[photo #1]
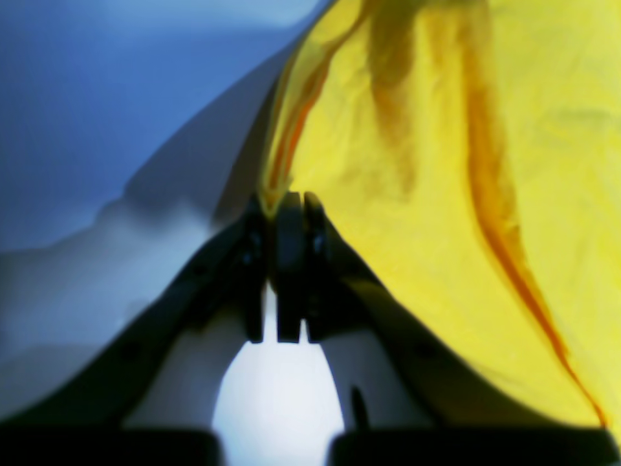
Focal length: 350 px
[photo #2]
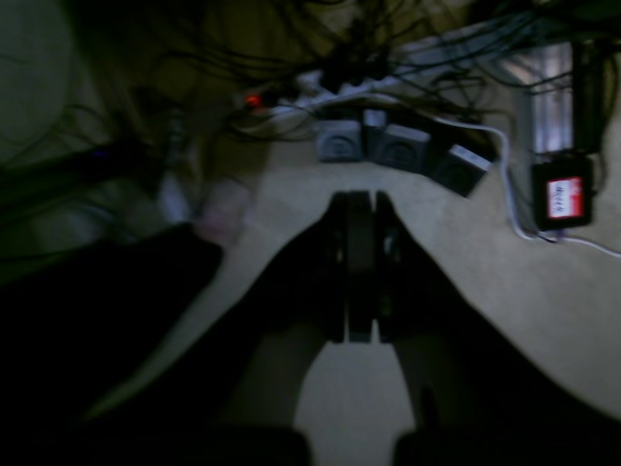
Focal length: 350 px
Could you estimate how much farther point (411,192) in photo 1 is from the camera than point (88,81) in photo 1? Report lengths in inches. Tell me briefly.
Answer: I'd say 2 inches.
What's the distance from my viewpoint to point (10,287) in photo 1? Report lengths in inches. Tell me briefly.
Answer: Roughly 4 inches.
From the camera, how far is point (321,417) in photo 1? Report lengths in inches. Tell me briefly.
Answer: 7 inches from the camera.
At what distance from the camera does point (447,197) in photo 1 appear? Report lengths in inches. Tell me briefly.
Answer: It's roughly 7 inches from the lens.
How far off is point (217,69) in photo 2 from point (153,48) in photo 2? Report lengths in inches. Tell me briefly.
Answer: The distance is about 5 inches.
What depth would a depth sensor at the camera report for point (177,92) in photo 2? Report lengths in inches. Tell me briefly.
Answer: Maybe 30 inches.
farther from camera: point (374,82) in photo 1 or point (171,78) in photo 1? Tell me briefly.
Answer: Probably point (374,82) in photo 1.
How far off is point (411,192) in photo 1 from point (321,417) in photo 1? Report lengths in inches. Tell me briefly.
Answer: Around 5 inches.
